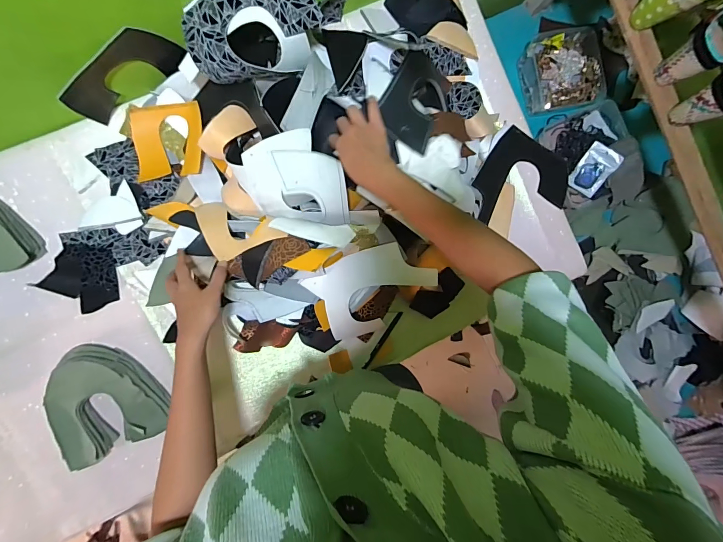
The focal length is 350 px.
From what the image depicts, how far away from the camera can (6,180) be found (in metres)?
0.555

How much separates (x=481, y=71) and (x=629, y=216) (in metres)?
0.504

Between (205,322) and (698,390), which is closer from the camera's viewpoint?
(205,322)

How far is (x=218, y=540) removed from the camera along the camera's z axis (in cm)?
22.0

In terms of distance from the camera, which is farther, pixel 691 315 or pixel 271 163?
pixel 691 315

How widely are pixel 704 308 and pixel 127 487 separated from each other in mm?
1261

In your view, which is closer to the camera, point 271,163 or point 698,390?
point 271,163

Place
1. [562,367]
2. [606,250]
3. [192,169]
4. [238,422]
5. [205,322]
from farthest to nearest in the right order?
1. [606,250]
2. [238,422]
3. [192,169]
4. [205,322]
5. [562,367]

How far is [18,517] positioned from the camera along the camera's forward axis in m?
0.561

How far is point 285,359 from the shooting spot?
630mm

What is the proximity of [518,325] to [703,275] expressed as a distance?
835 millimetres

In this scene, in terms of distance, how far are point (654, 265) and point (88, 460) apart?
3.931 ft

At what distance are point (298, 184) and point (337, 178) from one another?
57 millimetres

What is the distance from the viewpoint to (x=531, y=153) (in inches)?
26.02

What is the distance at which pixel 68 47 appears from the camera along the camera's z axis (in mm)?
440

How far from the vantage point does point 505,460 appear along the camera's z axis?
0.793 feet

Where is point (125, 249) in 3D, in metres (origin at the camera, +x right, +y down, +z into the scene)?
(-0.389, -0.035, 0.582)

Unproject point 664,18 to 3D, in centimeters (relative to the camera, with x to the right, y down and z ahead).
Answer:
(46.0, -38.5, 53.7)

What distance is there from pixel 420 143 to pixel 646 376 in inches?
31.49

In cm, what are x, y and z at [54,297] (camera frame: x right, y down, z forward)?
(-48.9, 4.2, 56.1)

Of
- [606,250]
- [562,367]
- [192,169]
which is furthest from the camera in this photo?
[606,250]

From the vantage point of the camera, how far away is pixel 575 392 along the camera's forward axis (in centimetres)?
25.6

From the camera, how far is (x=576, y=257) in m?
0.696
